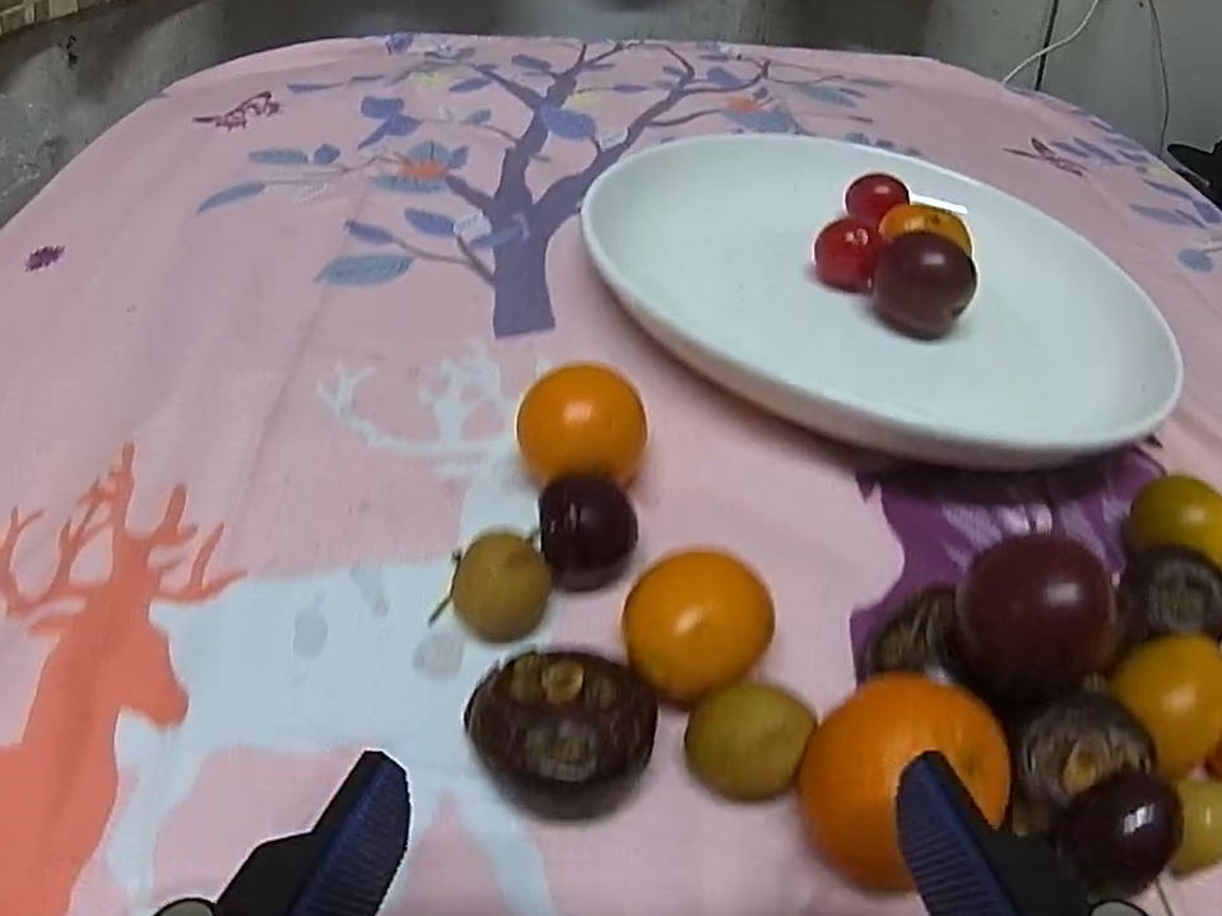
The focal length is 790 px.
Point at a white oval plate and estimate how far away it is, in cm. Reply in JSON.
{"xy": [927, 437], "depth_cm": 21.1}
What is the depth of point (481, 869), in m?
0.157
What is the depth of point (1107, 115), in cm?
99.5
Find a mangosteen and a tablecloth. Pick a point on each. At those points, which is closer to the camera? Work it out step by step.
Mangosteen: at (560, 733), depth ≈ 15.7 cm
Tablecloth: at (22, 442), depth ≈ 22.1 cm
Depths: 15.7 < 22.1
Closer: mangosteen
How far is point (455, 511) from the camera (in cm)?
22.3
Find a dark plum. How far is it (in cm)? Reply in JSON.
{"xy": [927, 283], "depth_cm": 27.5}
